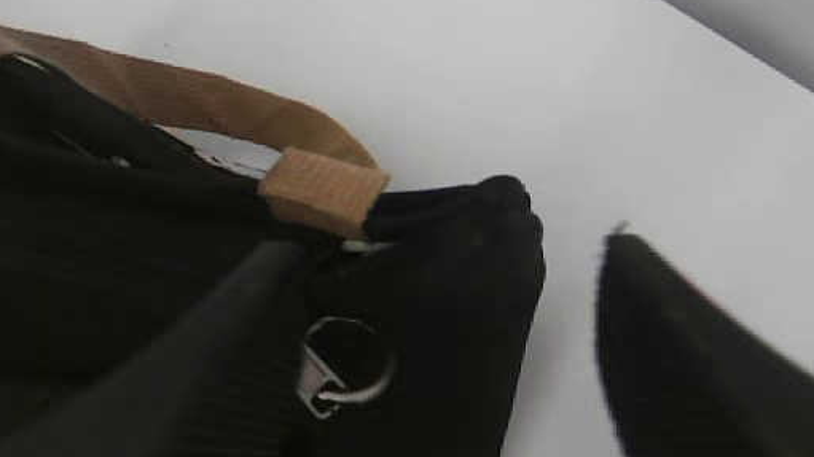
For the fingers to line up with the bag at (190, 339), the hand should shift 3.0 cm to the left.
